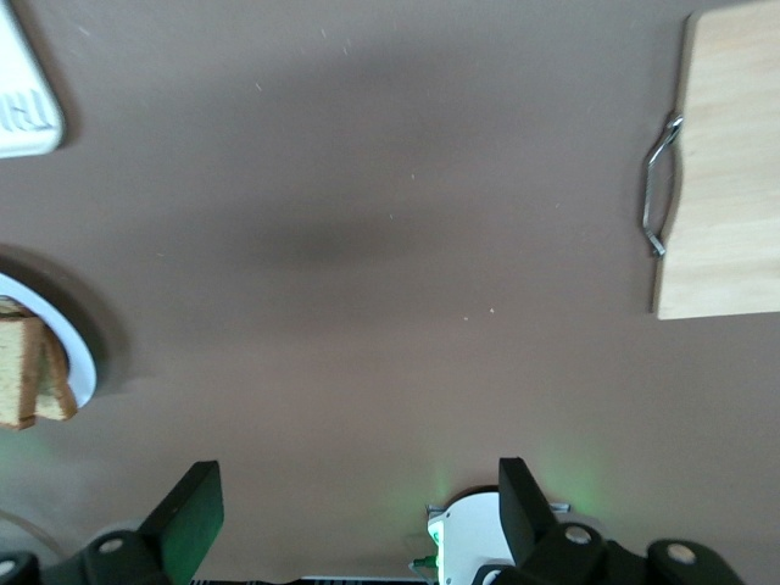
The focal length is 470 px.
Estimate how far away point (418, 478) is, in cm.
59.4
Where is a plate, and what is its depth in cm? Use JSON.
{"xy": [82, 377], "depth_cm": 52.0}
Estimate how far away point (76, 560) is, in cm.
10.0
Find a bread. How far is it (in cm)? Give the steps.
Pixel: (20, 332)
Opposite edges: (21, 317), (21, 428)
Size in the image = 428 - 317 = 111 px
Physical size ≈ 11.3 cm
Depth = focal length × physical size / size in the image = 470 × 11.3 / 111 = 47.8 cm
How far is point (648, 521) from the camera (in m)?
0.587
